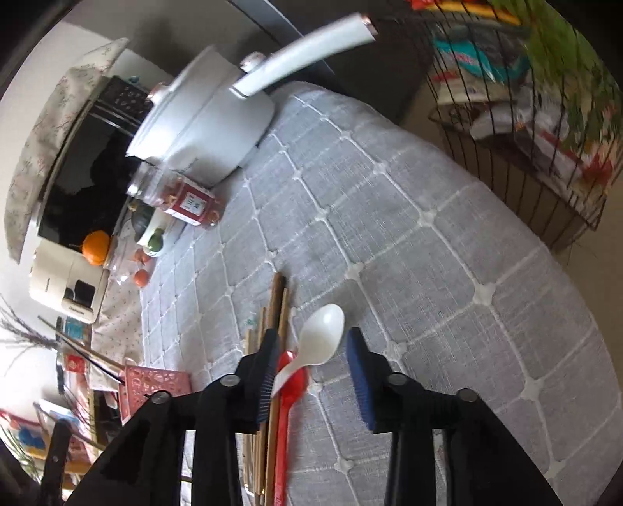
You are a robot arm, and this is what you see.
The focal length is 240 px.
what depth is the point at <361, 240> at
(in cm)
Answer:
19.1 centimeters
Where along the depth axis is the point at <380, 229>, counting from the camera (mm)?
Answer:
184 millimeters
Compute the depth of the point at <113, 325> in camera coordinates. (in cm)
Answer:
55.8 centimeters
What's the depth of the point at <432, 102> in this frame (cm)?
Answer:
50.6 centimeters
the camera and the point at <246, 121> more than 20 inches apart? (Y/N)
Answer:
N
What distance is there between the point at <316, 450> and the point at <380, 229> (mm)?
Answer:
188 millimeters
